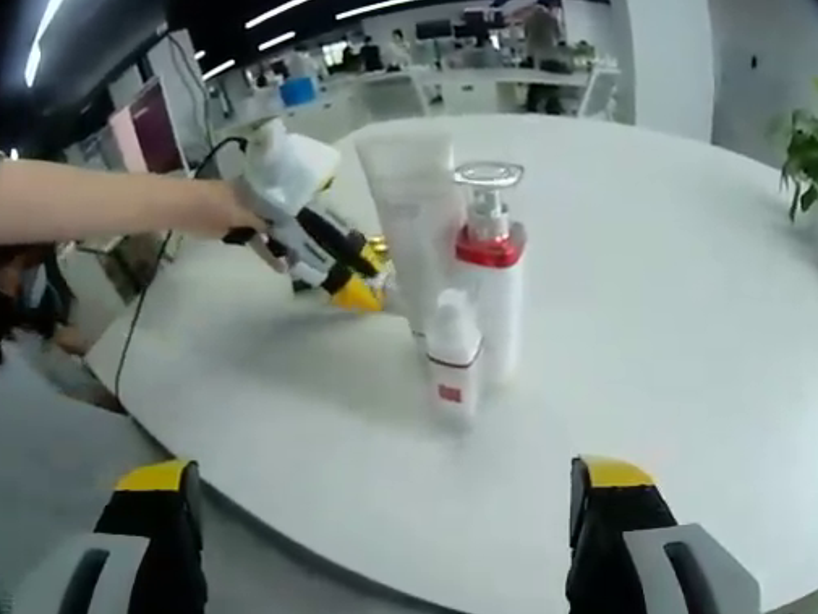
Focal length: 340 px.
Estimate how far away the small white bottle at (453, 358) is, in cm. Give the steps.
Actual size ≈ 3.0 cm
Edges: (428, 358), (480, 358)
Apparent size = 480 − 428 = 52 px
Depth = focal length × actual size ÷ apparent size = 340 × 3.0 ÷ 52 = 19.6 cm
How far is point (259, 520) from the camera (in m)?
0.216
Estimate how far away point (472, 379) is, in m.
0.198
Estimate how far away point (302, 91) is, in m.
2.610
